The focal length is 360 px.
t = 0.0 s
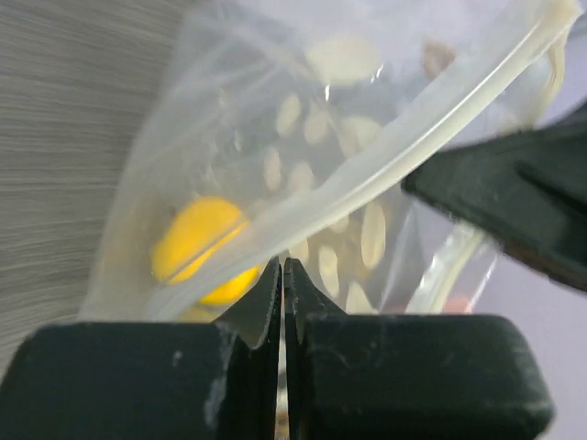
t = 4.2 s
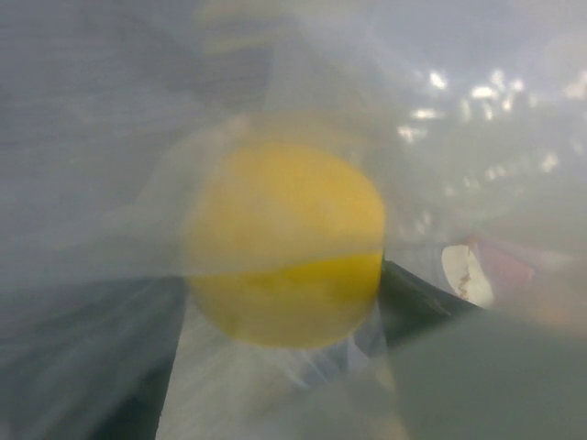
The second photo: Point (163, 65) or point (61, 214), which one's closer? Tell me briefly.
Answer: Looks like point (61, 214).
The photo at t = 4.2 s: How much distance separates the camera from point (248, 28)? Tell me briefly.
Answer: I'd estimate 16.7 centimeters.
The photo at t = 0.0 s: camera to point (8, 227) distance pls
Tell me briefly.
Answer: I'd estimate 21.9 centimeters.
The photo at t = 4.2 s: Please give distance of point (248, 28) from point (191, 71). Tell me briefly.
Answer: Just about 4.0 centimeters.
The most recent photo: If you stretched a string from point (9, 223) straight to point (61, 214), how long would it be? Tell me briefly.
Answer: approx 1.4 centimeters
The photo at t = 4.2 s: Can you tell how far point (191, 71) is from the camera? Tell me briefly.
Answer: Its depth is about 14.8 centimeters.
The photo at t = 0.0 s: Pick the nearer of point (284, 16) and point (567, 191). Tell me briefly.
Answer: It looks like point (567, 191) is nearer.
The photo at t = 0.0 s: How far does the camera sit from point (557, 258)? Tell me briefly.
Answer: Estimated at 12.1 centimeters.
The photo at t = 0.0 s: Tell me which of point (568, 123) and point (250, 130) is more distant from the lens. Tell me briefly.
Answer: Point (250, 130) is further.
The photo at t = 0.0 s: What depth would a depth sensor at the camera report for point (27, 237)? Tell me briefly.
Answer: About 22.5 centimeters from the camera.
